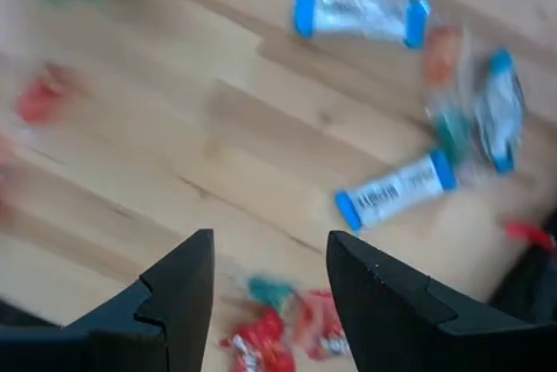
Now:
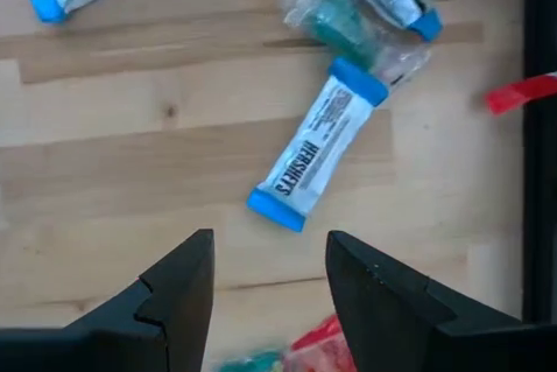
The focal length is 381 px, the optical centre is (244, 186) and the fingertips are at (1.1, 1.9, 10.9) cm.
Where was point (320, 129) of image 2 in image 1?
[404, 183]
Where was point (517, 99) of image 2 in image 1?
[524, 236]
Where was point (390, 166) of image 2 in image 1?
[430, 228]
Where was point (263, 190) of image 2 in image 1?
[349, 197]
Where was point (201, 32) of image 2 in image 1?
[374, 86]
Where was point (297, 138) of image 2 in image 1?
[388, 180]
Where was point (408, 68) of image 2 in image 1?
[476, 179]
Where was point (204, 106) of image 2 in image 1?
[347, 128]
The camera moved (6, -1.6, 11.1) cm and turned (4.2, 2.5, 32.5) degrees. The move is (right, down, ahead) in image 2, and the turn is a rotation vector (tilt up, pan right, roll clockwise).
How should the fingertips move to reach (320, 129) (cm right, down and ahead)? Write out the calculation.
Same point in image 1: (404, 183)
Lens distortion: small
Without the rotation = (404, 183) rotated by (-4.2, -2.5, -32.5) degrees = (366, 130)
Disparity in x = 366 − 320 = 46 px
Pixels from centre = 366 − 244 = 122 px
Depth = (focal length × move right − pixels from centre × move ahead) ÷ disparity = (381 × 6 − 122 × 11.1) ÷ 46 = (2286 − 1354.2) ÷ 46 = 931.8 ÷ 46 = 20.3 cm
Right of the camera = (x − centre x) × depth ÷ focal length = (320 − 244) × 20.3 ÷ 381 = 4.0 cm
Down from the camera = (y − centre y) × depth ÷ focal length = (129 − 186) × 20.3 ÷ 381 = -3.0 cm
From the fingertips = (right, down, depth) − fingertips = (4.0, -3.0, 20.3) − (1.1, 1.9, 10.9) = (2.9, -4.9, 9.4) cm
Would closing now pinch that exact spot? no
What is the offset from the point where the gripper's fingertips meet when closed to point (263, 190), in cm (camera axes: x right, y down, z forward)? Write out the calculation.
Same point in image 1: (349, 197)
Lens distortion: small
Without the rotation = (349, 197) rotated by (-4.2, -2.5, -32.5) degrees = (329, 170)
Disparity in x = 329 − 263 = 66 px
Pixels from centre = 329 − 244 = 85 px
Depth = (focal length × move right − pixels from centre × move ahead) ÷ disparity = (381 × 6 − 85 × 11.1) ÷ 66 = (2286 − 943.5) ÷ 66 = 1342.5 ÷ 66 = 20.3 cm
Right of the camera = (x − centre x) × depth ÷ focal length = (263 − 244) × 20.3 ÷ 381 = 1.0 cm
Down from the camera = (y − centre y) × depth ÷ focal length = (190 − 186) × 20.3 ÷ 381 = 0.2 cm
From the fingertips = (right, down, depth) − fingertips = (1.0, 0.2, 20.3) − (1.1, 1.9, 10.9) = (-0.1, -1.7, 9.4) cm
Would closing now pinch that exact spot? no
